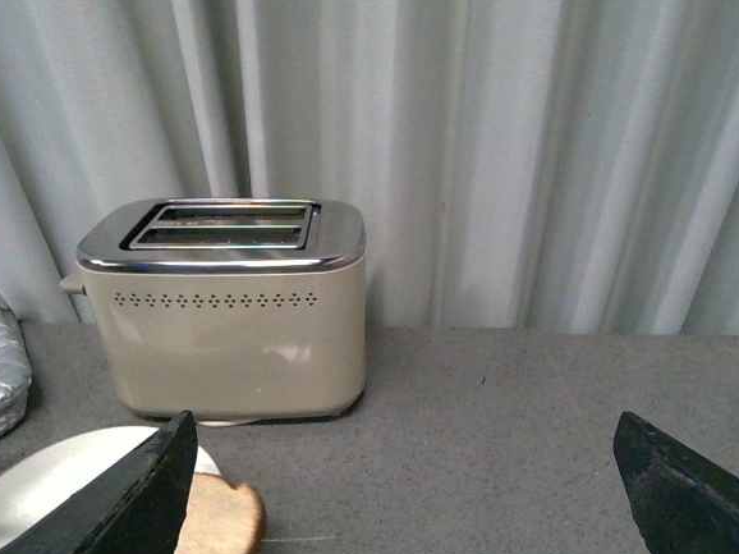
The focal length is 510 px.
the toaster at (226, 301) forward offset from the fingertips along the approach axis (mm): 293
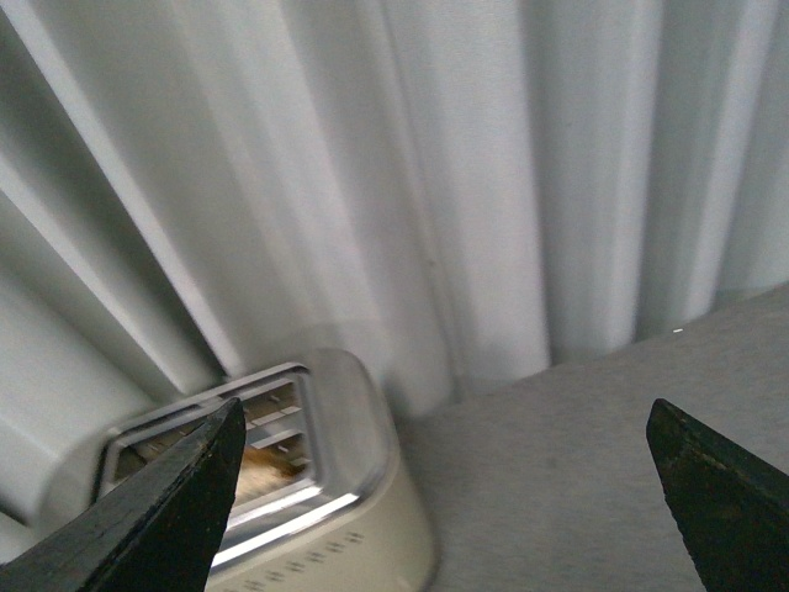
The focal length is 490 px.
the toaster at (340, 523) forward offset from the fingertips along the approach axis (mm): 114
